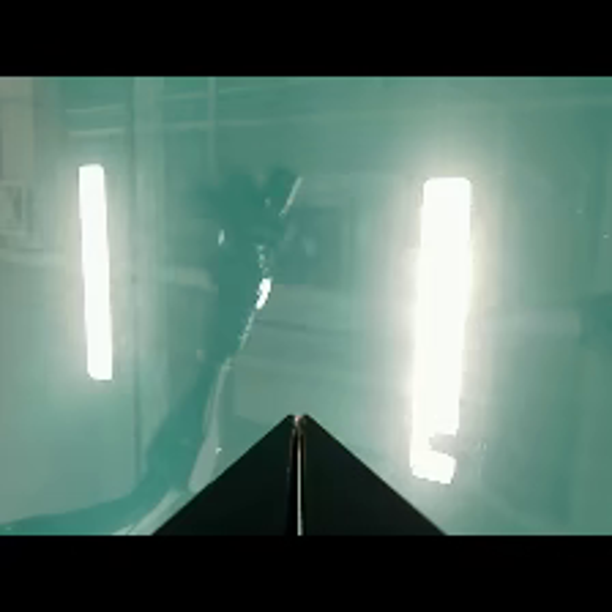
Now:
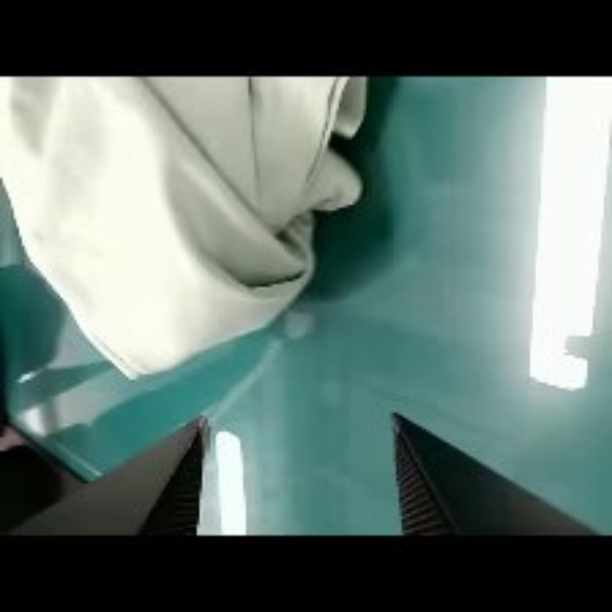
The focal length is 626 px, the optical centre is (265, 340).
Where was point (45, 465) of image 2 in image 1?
out of view
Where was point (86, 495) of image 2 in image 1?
on the gripper
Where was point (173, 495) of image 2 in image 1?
on the gripper
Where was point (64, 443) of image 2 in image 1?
out of view
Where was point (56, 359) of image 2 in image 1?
out of view
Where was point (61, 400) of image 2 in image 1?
out of view
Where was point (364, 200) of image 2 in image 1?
moved
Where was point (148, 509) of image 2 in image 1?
on the gripper
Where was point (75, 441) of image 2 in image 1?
out of view
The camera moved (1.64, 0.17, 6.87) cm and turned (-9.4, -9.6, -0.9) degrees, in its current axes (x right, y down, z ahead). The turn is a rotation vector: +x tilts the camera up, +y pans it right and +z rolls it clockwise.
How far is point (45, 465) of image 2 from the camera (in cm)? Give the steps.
Same point in image 1: out of view, so can't triangulate
Depth by eye ≈ 66.4 cm
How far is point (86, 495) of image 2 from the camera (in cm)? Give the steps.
Same point in image 1: it moves with the camera, so can't triangulate
Depth by eye ≈ 12.0 cm
